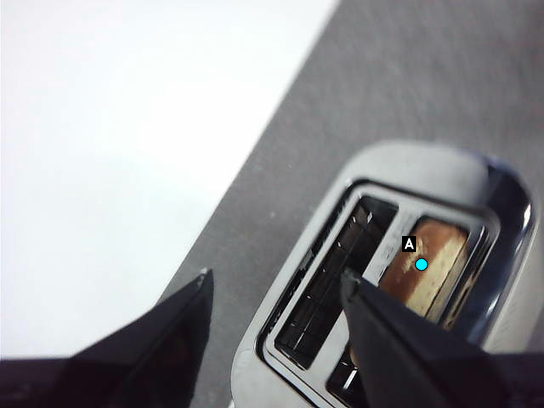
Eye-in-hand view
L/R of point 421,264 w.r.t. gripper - Right
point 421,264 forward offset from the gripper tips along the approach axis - 12 cm
